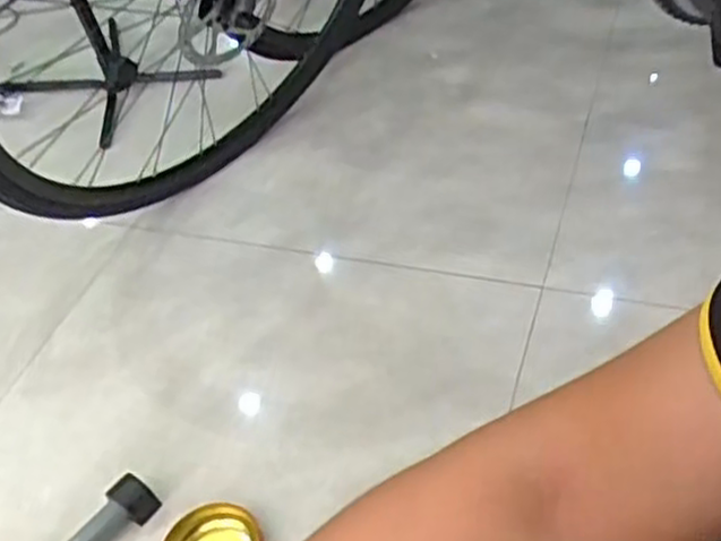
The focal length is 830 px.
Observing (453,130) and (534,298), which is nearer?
(534,298)

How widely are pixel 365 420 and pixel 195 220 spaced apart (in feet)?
1.475

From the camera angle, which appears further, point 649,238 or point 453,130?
point 453,130

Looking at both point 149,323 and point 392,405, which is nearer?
point 392,405

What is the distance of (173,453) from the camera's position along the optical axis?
96.0 cm

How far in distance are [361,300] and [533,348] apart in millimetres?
240

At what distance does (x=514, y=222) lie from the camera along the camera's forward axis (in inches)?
44.45

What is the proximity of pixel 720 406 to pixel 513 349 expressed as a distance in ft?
2.458

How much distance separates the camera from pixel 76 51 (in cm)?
158.5

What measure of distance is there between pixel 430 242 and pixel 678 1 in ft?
1.614

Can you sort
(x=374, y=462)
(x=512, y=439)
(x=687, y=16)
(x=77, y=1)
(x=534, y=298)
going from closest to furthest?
1. (x=512, y=439)
2. (x=374, y=462)
3. (x=534, y=298)
4. (x=687, y=16)
5. (x=77, y=1)

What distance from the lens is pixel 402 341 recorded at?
40.45 inches

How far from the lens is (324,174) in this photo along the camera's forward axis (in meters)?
1.308

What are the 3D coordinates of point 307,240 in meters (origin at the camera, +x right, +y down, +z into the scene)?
(-0.074, -0.043, 1.194)

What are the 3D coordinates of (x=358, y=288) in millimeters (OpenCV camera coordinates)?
(-2, 24, 1121)

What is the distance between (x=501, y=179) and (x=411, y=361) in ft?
1.323

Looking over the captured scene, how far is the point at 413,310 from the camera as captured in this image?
3.470 feet

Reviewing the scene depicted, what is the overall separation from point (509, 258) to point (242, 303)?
36.3cm

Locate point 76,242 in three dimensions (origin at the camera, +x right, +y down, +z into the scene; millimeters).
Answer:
(-405, -40, 1252)

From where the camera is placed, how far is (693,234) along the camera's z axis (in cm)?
107.8

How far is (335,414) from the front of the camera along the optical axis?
971mm

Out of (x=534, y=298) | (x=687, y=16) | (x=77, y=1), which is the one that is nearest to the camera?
(x=534, y=298)

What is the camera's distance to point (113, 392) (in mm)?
1056
